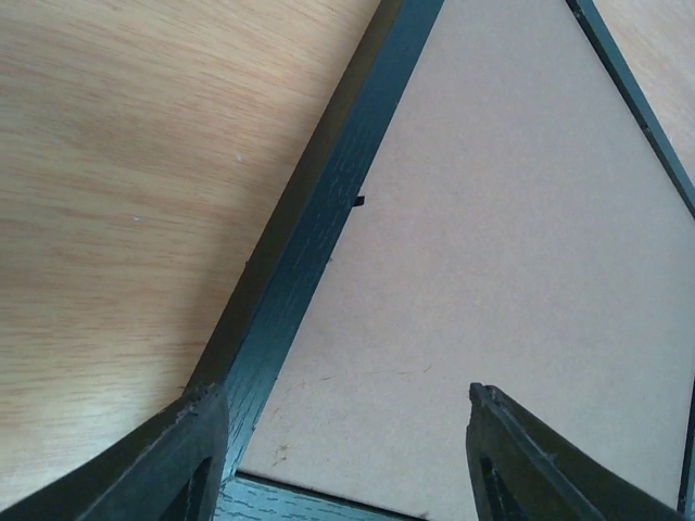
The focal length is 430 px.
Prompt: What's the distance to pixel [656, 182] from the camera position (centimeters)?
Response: 35.1 cm from the camera.

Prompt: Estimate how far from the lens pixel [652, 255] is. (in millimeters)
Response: Looks like 344 mm.

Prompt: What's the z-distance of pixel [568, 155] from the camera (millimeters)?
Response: Somewhere near 268 mm.

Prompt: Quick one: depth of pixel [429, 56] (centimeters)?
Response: Roughly 19.7 cm from the viewpoint.

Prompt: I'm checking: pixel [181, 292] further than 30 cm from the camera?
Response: No.

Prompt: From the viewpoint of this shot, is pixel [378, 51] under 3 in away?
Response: No.

